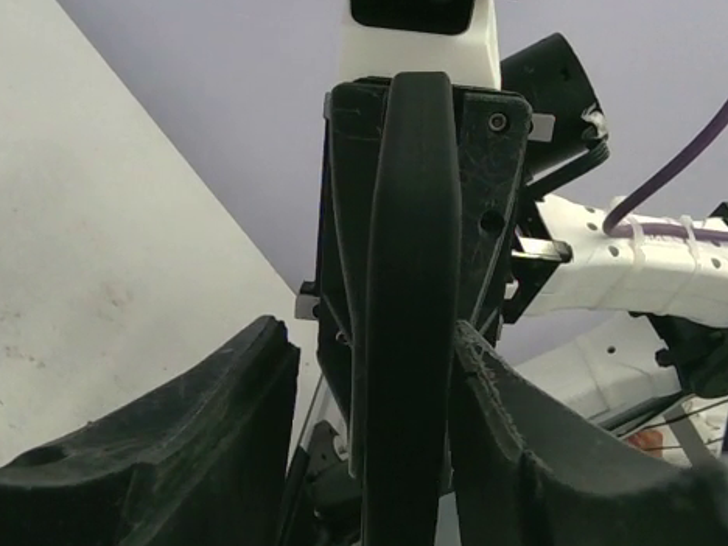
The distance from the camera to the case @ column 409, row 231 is 4 inches.
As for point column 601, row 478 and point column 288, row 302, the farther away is point column 288, row 302.
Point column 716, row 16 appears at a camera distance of 28 inches.
